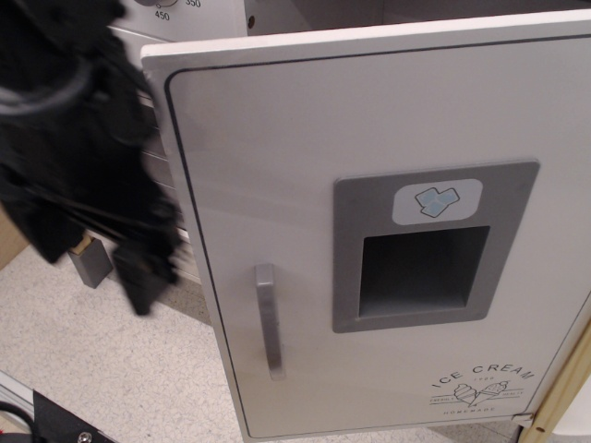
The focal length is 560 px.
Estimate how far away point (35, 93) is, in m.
0.17
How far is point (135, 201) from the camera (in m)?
0.20
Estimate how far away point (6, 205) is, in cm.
24.1
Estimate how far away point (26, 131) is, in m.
0.19
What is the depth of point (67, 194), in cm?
20.6
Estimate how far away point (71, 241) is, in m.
0.28
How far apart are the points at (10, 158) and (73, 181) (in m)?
0.04
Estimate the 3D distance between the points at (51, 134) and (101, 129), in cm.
2.2
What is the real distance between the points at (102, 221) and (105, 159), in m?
0.03
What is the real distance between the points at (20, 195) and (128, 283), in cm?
6.2
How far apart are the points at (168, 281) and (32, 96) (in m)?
0.11
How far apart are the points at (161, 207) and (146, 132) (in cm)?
4.2
